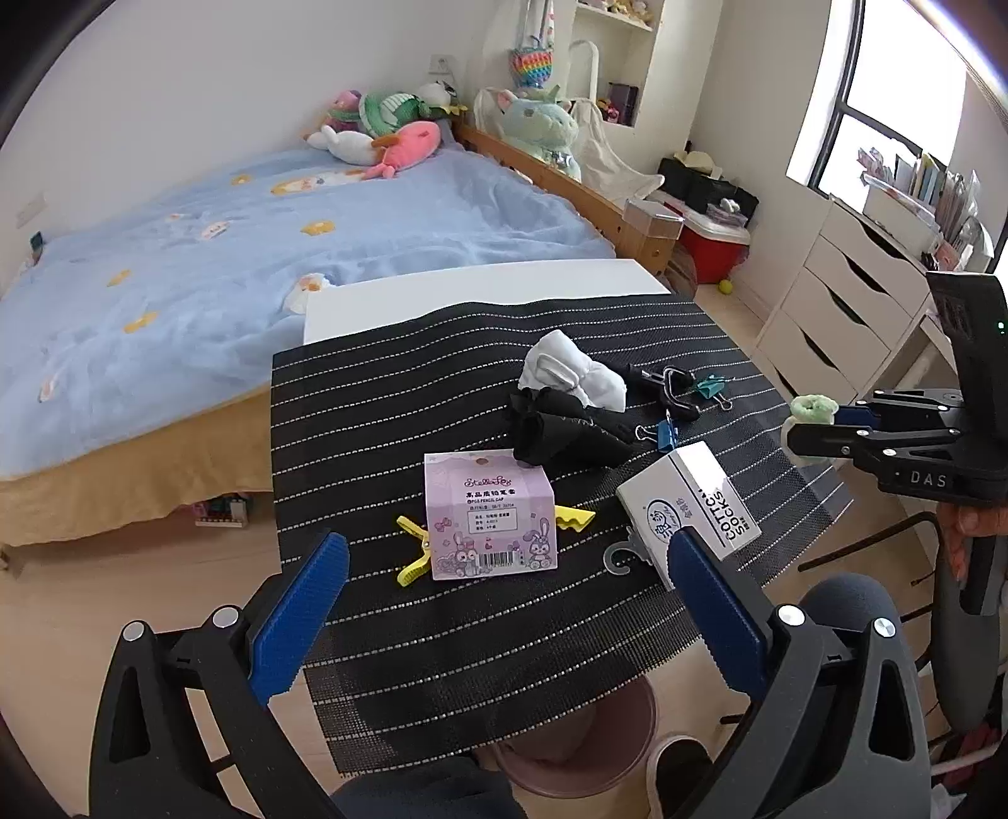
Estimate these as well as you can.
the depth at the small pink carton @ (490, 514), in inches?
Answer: Around 7.3 in.
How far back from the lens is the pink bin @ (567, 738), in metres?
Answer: 0.450 m.
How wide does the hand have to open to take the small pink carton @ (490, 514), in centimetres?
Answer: That'd be about 6.3 cm.
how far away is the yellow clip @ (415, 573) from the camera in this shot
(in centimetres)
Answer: Close to 18.2 cm.
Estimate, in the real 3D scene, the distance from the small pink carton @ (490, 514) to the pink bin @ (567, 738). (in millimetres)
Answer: Somewhere around 520 mm.
